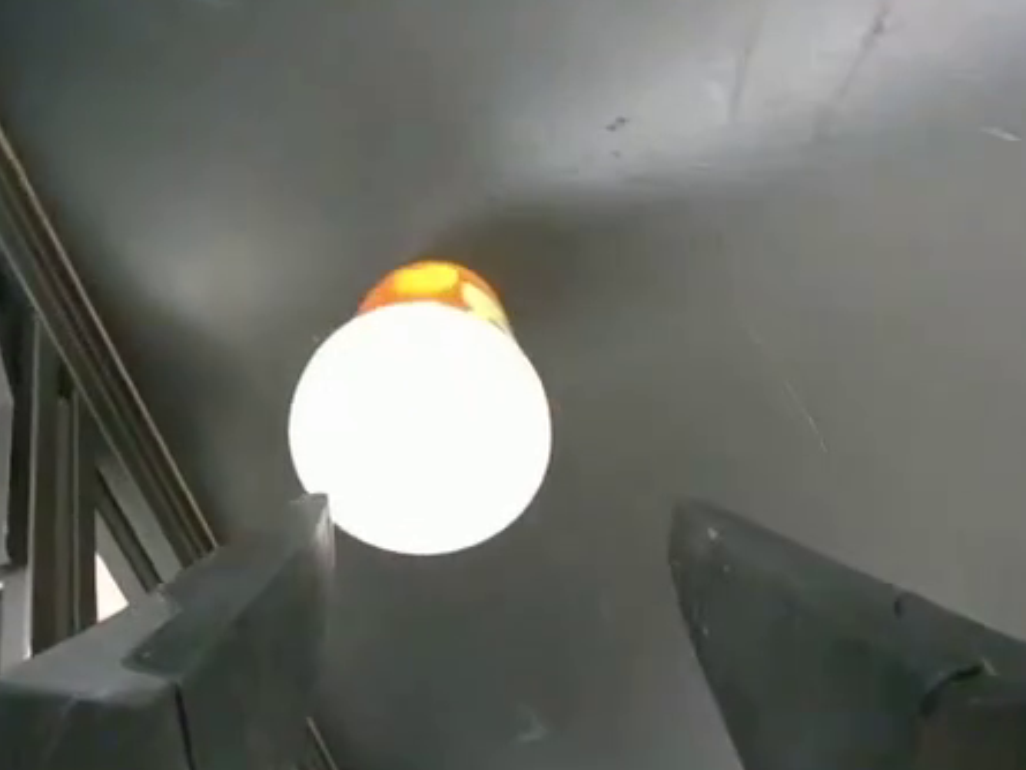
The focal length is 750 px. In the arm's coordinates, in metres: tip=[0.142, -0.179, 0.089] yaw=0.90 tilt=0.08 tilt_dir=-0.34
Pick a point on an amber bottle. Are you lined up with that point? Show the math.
Amber bottle: pixel (420, 425)
Going straight down, the gripper lands at: (491, 447)
Gap right in the image ≈ -0.012 m
Gap up in the image ≈ 0.004 m
Image right, in the arm's axes = (cos(yaw), sin(yaw)) = (cos(0.90), sin(0.90)) = (0.622, 0.783)
Image up, in the arm's axes = (-sin(yaw), cos(yaw)) = (-0.783, 0.622)
Move = gap right · image right + gap up · image up = -0.012 · (0.622, 0.783) + 0.004 · (-0.783, 0.622) = (-0.011, -0.007) m
Goal = tip + move = (0.142, -0.179) + (-0.011, -0.007) = (0.131, -0.186) m
Distance to move = √((-0.011)² + (-0.007)²) = 0.013 m
Lined up (within 0.02 m)? 0.013 < 0.02, so yes
